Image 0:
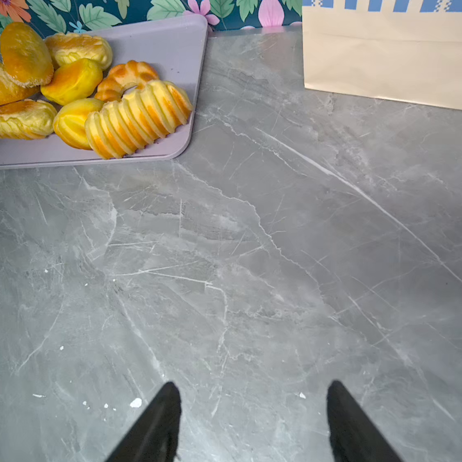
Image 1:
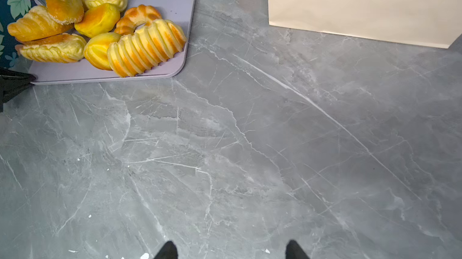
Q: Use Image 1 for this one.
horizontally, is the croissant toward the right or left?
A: left
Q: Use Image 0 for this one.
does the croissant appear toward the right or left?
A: left
